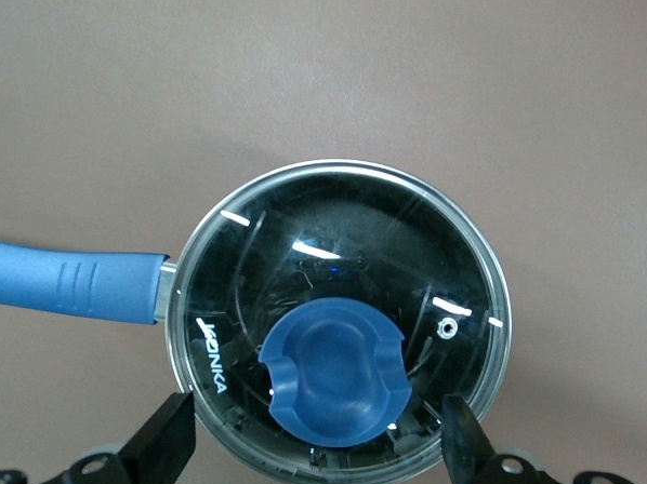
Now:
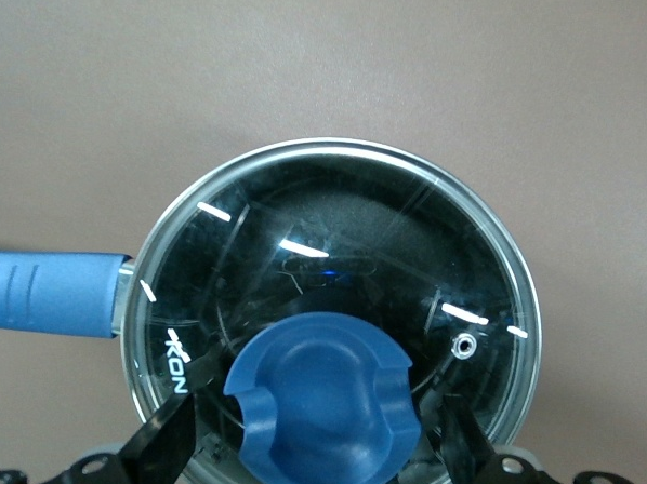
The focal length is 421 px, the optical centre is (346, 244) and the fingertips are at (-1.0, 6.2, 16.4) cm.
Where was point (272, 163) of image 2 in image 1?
[291, 179]
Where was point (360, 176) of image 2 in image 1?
[363, 190]
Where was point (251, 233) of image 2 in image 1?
[275, 237]
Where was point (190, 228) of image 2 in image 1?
[222, 232]
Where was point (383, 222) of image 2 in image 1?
[381, 226]
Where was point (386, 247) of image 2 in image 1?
[384, 248]
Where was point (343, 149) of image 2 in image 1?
[349, 168]
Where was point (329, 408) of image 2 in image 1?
[339, 373]
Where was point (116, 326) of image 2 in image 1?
[158, 315]
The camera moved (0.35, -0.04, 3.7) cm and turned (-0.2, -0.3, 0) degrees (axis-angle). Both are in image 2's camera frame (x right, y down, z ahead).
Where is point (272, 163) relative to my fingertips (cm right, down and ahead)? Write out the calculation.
In image 1: (291, 179)
Lens distortion: small
Without the rotation = (291, 179) rotated by (0.2, 0.3, 0) degrees = (293, 178)
Shift in x = 293 − 272 = 21 px
Pixels from centre = 293 − 346 = -53 px
Depth = (focal length × move right − pixels from centre × move ahead) ÷ shift = (421 × 0.35 − (-53) × 3.7) ÷ 21 = (147.35 − (-196.1)) ÷ 21 = 343.45 ÷ 21 = 16.4 cm
Right of the camera = (x − centre x) × depth ÷ focal length = (272 − 346) × 16.4 ÷ 421 = -2.9 cm
Down from the camera = (y − centre y) × depth ÷ focal length = (163 − 244) × 16.4 ÷ 421 = -3.2 cm
From the fingertips = (right, down, depth) − fingertips = (-2.9, -3.2, 16.4) − (-1.0, 6.2, 16.4) = (-1.9, -9.4, 0.0) cm
Between the fingers? no
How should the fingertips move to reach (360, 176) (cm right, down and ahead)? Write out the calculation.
In image 1: (363, 190)
Lens distortion: small
Without the rotation = (363, 190) rotated by (0.2, 0.3, 0) degrees = (365, 188)
Shift in y = 188 − 176 = 12 px
Pixels from centre = 188 − 244 = -56 px
Depth = (focal length × move down − pixels from centre × move ahead) ÷ shift = (421 × (-0.04) − (-56) × 3.7) ÷ 12 = (-16.84 − (-207.2)) ÷ 12 = 190.36 ÷ 12 = 15.9 cm
Right of the camera = (x − centre x) × depth ÷ focal length = (360 − 346) × 15.9 ÷ 421 = 0.5 cm
Down from the camera = (y − centre y) × depth ÷ focal length = (176 − 244) × 15.9 ÷ 421 = -2.6 cm
From the fingertips = (right, down, depth) − fingertips = (0.5, -2.6, 15.9) − (-1.0, 6.2, 16.4) = (1.5, -8.8, -0.5) cm
Between the fingers? no
